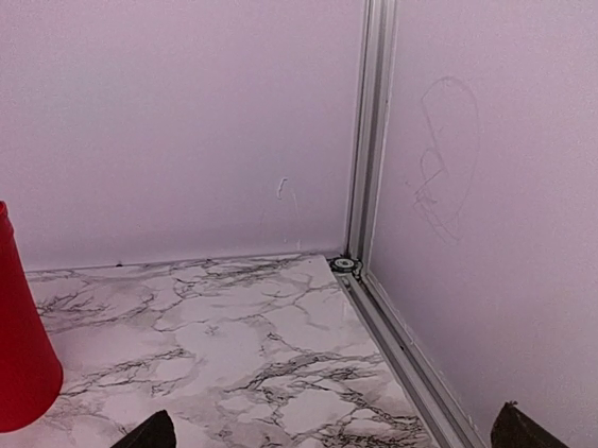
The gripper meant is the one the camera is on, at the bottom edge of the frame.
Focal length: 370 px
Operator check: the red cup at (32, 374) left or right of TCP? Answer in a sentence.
To grasp the red cup at (32, 374), the jaws have to slide left.

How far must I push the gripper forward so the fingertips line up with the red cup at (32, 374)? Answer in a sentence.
Ignoring sideways offset, the red cup at (32, 374) is ahead of the fingertips along the approach axis by 82 millimetres.

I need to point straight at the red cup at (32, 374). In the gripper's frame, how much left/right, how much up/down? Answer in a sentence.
It's 229 millimetres to the left and 86 millimetres down in the gripper's frame.

